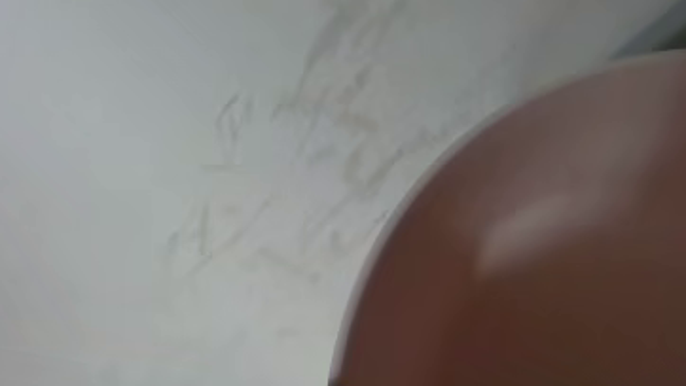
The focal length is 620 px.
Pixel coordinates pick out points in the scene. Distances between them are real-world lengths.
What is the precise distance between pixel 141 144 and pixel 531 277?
227 millimetres

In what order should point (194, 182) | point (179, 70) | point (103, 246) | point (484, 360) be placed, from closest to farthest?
point (484, 360) → point (179, 70) → point (194, 182) → point (103, 246)

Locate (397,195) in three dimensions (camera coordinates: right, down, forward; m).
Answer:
(0.027, 0.002, 0.312)

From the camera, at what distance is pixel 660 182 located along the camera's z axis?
0.380ft

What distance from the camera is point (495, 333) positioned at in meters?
0.117

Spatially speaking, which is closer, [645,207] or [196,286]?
[645,207]

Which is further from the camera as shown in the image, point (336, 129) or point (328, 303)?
point (328, 303)

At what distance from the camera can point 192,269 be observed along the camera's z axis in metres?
0.395

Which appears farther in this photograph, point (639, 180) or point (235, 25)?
point (235, 25)

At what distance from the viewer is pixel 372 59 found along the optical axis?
0.799 feet

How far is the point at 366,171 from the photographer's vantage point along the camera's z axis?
0.299m

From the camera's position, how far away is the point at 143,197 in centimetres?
33.3

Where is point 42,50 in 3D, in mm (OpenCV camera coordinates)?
(-125, -60, 253)

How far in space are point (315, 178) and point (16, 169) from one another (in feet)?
0.527

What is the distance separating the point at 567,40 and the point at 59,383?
1.933 ft

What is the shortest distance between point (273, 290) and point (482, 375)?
0.992 feet

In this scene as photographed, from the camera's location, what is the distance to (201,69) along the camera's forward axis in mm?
255

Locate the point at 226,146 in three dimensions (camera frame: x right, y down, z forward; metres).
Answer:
(-0.056, -0.022, 0.293)

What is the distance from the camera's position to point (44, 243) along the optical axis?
38.3 centimetres

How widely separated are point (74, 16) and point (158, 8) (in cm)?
3.5

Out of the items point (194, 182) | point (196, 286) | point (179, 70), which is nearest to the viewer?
point (179, 70)

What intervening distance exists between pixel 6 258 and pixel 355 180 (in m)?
0.256

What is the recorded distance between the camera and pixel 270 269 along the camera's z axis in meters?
0.386
